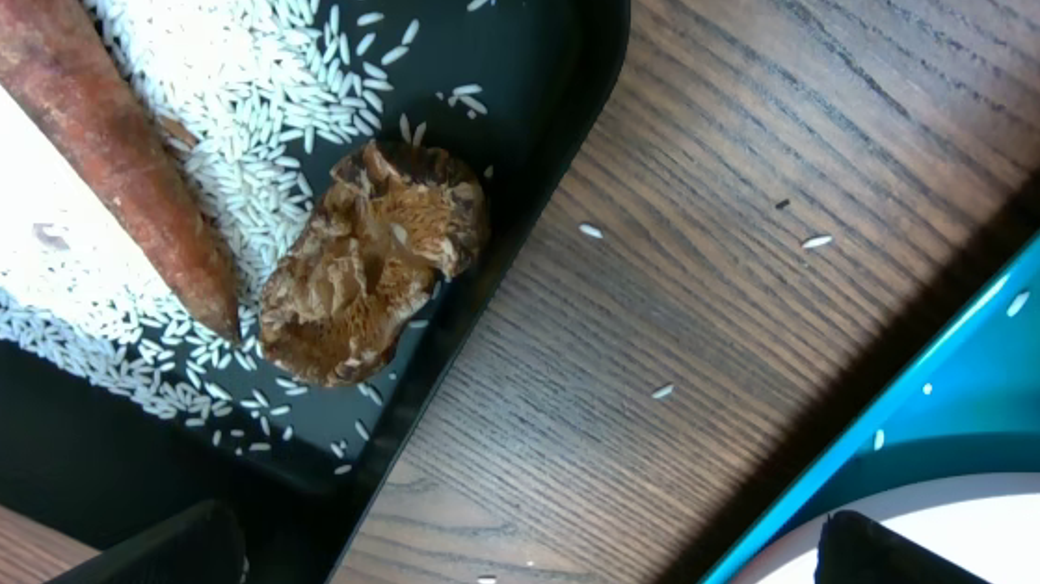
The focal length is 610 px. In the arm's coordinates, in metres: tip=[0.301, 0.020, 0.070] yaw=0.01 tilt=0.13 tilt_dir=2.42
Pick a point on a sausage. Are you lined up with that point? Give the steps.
Sausage: pixel (23, 28)
Where the gripper would land: (556, 341)
Error right in the image ~ -0.112 m
Error up in the image ~ 0.077 m
Image right, in the arm's axes = (cos(yaw), sin(yaw)) = (cos(0.01), sin(0.01)) = (1.000, 0.010)
Image up, in the arm's axes = (-sin(yaw), cos(yaw)) = (-0.010, 1.000)
Move = error right * image right + error up * image up = -0.112 * (1.000, 0.010) + 0.077 * (-0.010, 1.000) = (-0.113, 0.076) m
New position = tip + move = (0.301, 0.020) + (-0.113, 0.076) = (0.188, 0.096) m
Length of the move = sqrt((-0.113)**2 + 0.076**2) = 0.136 m
Lined up (within 0.02 m)? 0.136 >= 0.02, so no
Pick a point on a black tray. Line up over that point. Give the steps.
Black tray: pixel (56, 449)
Where the gripper would land: (556, 341)
Error right in the image ~ -0.142 m
Error up in the image ~ -0.032 m
Image right, in the arm's axes = (cos(yaw), sin(yaw)) = (cos(0.01), sin(0.01)) = (1.000, 0.010)
Image up, in the arm's axes = (-sin(yaw), cos(yaw)) = (-0.010, 1.000)
Move = error right * image right + error up * image up = -0.142 * (1.000, 0.010) + (-0.032) * (-0.010, 1.000) = (-0.142, -0.033) m
New position = tip + move = (0.301, 0.020) + (-0.142, -0.033) = (0.159, -0.013) m
Length of the move = sqrt((-0.142)**2 + (-0.033)**2) = 0.146 m
Lined up before moving (within 0.02 m)? 0.146 >= 0.02, so no
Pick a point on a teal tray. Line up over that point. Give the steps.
Teal tray: pixel (1003, 402)
Where the gripper would land: (556, 341)
Error right in the image ~ 0.119 m
Error up in the image ~ -0.009 m
Image right, in the arm's axes = (cos(yaw), sin(yaw)) = (cos(0.01), sin(0.01)) = (1.000, 0.010)
Image up, in the arm's axes = (-sin(yaw), cos(yaw)) = (-0.010, 1.000)
Move = error right * image right + error up * image up = 0.119 * (1.000, 0.010) + (-0.009) * (-0.010, 1.000) = (0.119, -0.008) m
New position = tip + move = (0.301, 0.020) + (0.119, -0.008) = (0.420, 0.012) m
Length of the move = sqrt(0.119**2 + (-0.008)**2) = 0.119 m
Lined up before moving (within 0.02 m)? 0.119 >= 0.02, so no
